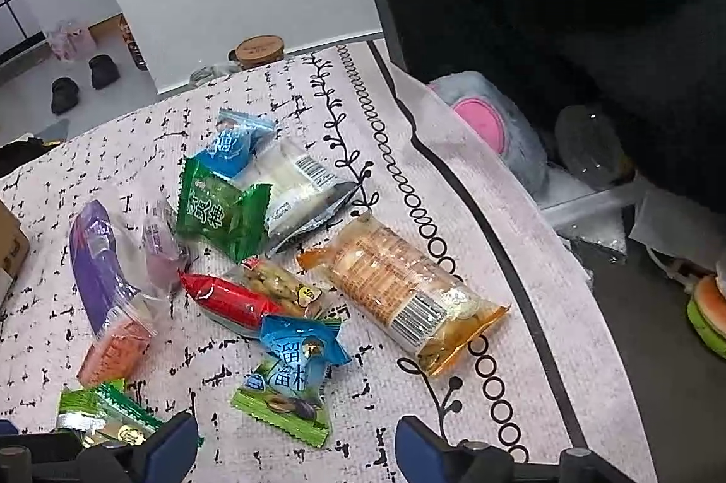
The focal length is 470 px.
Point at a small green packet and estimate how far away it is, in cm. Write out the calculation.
Location: (213, 210)
Edge pixels: (179, 198), (265, 228)
Apparent span = √((265 - 179)² + (228 - 198)²) = 91 px
Actual span ≈ 5.7 cm
Distance from the camera = focal length × actual span / apparent span = 470 × 5.7 / 91 = 29.4 cm
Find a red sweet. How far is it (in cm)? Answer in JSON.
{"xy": [224, 299], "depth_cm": 24.0}
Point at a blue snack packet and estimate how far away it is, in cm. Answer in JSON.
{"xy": [227, 154], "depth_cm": 33.3}
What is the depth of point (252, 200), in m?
0.270
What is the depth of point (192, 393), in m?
0.253
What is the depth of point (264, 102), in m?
0.386
